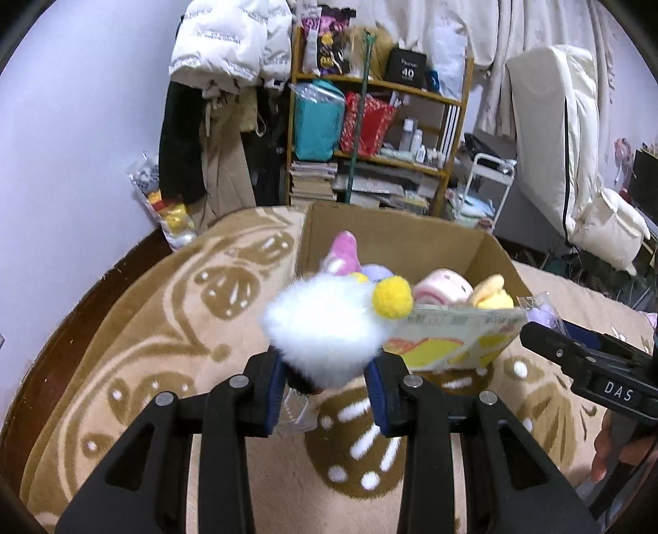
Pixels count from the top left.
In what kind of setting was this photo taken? The photo was taken indoors, in a lived-in room with a shelf and hanging clothes.
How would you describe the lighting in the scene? Bright and fairly even
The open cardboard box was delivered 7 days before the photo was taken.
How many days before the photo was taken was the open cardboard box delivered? The open cardboard box was delivered 7 days before the photo was taken.
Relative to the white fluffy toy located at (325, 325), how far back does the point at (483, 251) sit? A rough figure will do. approximately 204 millimeters
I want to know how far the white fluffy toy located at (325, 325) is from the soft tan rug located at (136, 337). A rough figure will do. approximately 296 millimeters
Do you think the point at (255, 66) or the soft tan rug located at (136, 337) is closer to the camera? the soft tan rug located at (136, 337)
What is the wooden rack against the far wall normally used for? Storing household items
